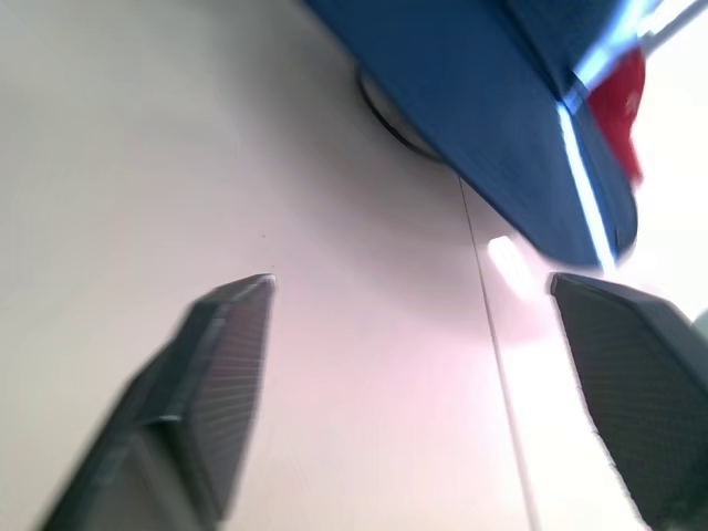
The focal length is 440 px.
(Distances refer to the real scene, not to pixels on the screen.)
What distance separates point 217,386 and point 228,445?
0.012 m

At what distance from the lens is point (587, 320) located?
0.283 ft

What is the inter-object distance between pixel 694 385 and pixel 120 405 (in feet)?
0.262

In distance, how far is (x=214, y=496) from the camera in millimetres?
66

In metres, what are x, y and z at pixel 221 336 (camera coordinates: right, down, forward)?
(-0.020, 0.011, 0.069)

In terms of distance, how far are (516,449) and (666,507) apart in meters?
0.208

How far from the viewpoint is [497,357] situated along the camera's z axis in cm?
28.1

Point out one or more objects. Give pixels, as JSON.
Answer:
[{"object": "hat stand", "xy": [389, 110]}]

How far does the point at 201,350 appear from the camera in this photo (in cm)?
6.5

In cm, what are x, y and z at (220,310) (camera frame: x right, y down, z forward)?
(-2.1, 0.7, 7.2)

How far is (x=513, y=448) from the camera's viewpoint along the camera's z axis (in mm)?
254

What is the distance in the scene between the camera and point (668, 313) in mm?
71

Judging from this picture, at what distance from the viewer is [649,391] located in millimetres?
68

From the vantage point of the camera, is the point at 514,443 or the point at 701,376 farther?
the point at 514,443

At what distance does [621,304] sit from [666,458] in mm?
24

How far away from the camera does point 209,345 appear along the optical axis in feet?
0.217

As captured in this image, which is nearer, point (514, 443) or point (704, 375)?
point (704, 375)
